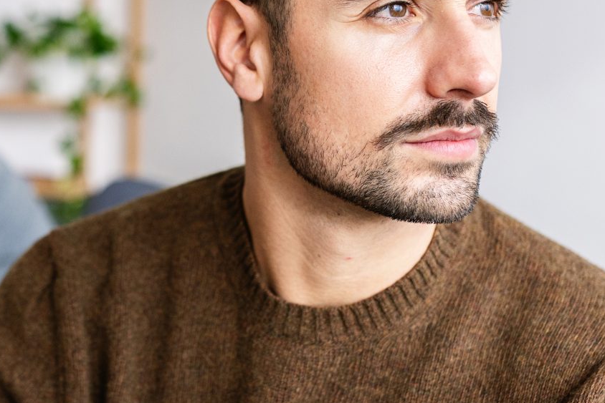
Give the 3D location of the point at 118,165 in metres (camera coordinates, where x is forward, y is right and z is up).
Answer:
(3.54, -0.54, 0.11)

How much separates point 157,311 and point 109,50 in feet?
7.02

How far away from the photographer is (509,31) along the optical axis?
109 centimetres

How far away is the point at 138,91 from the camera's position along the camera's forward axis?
3270 millimetres

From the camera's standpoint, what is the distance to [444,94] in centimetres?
94

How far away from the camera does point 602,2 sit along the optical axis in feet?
5.35

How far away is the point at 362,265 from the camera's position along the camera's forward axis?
1.04 m

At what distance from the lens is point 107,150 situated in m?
3.54

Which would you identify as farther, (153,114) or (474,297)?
(153,114)

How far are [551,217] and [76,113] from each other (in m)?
1.80

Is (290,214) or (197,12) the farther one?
(197,12)

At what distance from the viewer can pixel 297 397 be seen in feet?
3.39

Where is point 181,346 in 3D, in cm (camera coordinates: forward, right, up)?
(109, -11, -13)

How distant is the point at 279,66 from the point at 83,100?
7.52 ft

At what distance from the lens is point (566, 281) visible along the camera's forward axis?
1.01m

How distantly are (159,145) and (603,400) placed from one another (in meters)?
2.37

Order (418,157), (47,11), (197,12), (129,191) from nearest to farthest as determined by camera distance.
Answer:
1. (418,157)
2. (129,191)
3. (197,12)
4. (47,11)

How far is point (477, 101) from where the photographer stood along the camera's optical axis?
0.95 m

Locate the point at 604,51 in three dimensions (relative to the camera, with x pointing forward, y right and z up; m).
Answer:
(1.66, 0.39, 0.20)

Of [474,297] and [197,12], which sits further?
[197,12]

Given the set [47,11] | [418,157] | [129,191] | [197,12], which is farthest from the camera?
[47,11]

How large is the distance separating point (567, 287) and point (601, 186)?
73 centimetres

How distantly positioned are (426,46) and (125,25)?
2.63 meters
